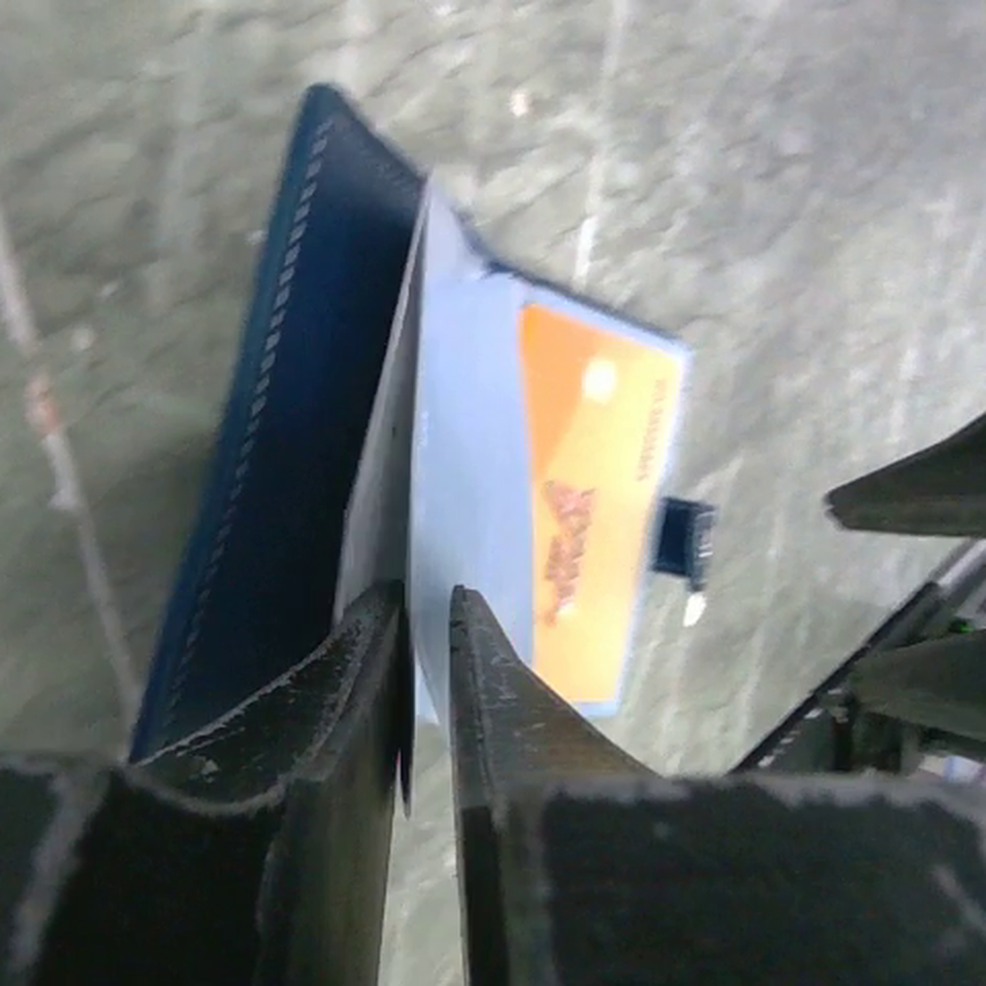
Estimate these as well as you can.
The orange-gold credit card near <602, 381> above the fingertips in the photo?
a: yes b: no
a
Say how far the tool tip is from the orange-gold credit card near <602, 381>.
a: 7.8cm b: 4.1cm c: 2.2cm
a
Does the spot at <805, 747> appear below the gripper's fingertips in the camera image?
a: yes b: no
a
